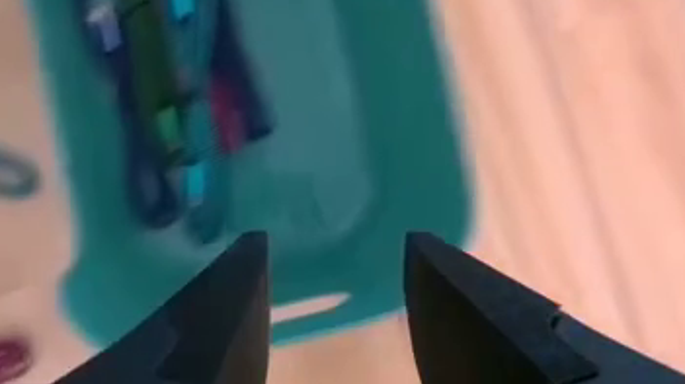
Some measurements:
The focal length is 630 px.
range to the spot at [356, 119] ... 0.396 metres
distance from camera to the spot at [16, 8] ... 0.361 metres
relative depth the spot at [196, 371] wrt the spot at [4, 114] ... -0.301 metres
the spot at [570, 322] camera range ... 0.077 metres
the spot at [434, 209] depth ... 0.328 metres
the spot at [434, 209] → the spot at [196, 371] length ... 0.274 metres
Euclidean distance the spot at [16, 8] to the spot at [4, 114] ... 0.064 metres
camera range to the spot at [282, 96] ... 0.388 metres
